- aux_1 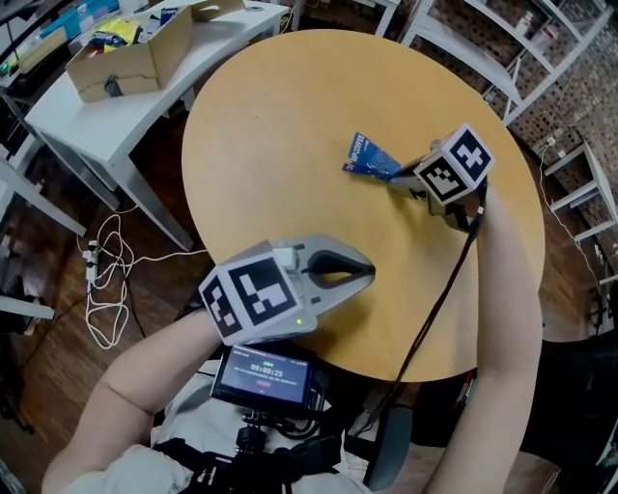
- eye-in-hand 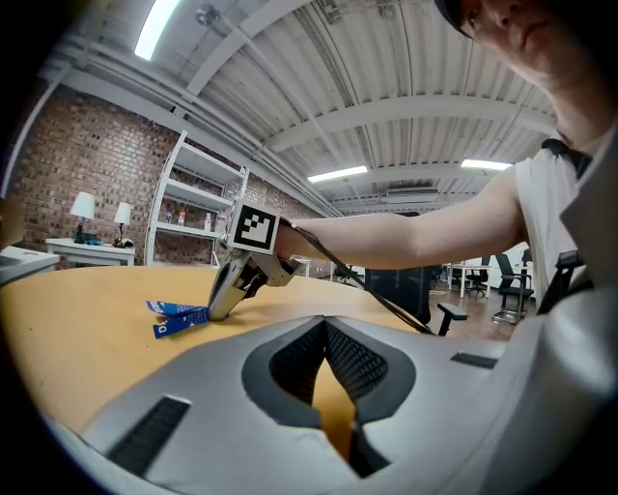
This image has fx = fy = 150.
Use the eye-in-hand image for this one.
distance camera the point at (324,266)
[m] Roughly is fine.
4.8

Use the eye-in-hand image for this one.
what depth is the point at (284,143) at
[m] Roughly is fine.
2.0

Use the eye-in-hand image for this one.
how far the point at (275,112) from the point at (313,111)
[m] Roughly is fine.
0.6

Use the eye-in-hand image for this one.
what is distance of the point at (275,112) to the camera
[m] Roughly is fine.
1.7

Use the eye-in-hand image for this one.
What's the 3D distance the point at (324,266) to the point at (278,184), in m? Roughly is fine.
2.9

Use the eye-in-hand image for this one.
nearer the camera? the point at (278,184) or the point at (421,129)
point at (421,129)

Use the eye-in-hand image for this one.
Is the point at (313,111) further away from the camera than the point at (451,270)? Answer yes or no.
No.

